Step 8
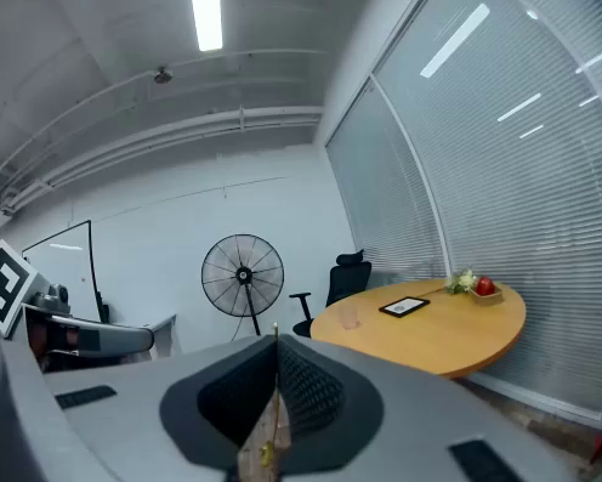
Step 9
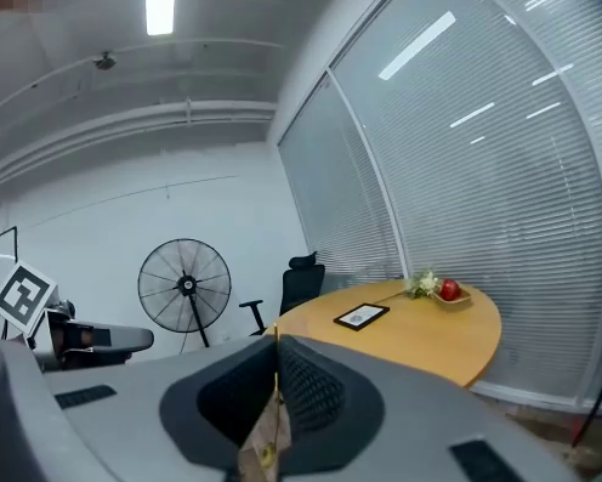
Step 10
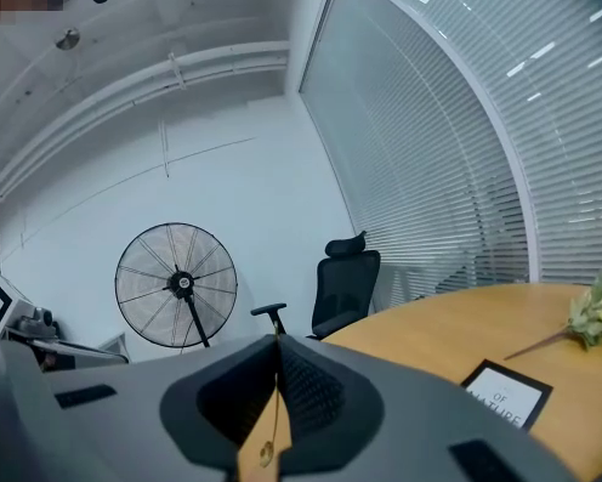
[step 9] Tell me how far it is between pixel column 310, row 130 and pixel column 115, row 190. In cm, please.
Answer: The distance is about 211 cm.
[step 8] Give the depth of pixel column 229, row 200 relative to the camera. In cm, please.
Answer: The camera is 204 cm from pixel column 229, row 200.
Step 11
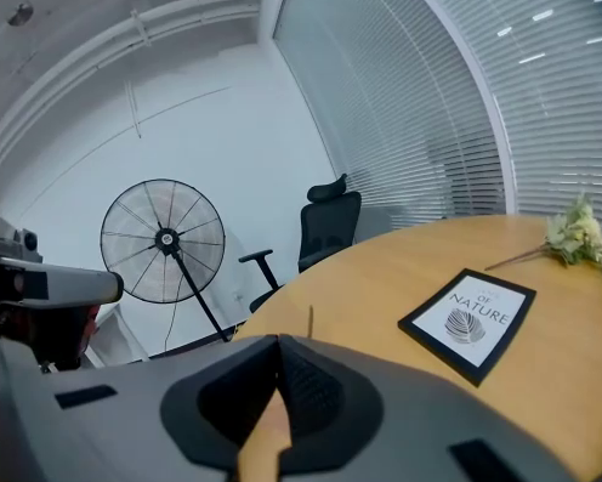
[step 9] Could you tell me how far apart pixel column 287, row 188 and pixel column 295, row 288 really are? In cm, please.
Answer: Looks like 110 cm.
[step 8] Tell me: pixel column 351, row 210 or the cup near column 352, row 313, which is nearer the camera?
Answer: Going with the cup near column 352, row 313.
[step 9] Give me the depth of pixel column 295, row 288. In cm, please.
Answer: It's about 174 cm away.
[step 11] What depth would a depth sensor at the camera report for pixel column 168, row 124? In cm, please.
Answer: Depth: 112 cm.
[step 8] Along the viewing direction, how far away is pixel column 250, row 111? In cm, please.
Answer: 167 cm from the camera.
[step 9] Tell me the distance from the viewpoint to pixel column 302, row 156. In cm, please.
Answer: Close to 172 cm.
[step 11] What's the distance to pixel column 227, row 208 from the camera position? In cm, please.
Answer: That's 135 cm.
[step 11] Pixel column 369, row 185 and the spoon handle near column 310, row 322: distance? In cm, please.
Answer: Around 97 cm.
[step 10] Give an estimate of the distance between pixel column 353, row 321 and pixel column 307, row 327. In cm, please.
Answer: My estimate is 89 cm.
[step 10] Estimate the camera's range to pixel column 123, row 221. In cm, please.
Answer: Pixel column 123, row 221 sits about 118 cm away.
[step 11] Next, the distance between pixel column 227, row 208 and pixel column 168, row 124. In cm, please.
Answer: Somewhere around 89 cm.
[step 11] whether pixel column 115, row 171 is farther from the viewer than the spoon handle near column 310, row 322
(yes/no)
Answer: yes
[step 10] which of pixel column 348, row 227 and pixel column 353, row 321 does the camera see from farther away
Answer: I'd go with pixel column 348, row 227.
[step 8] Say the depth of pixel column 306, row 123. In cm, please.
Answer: Close to 210 cm.
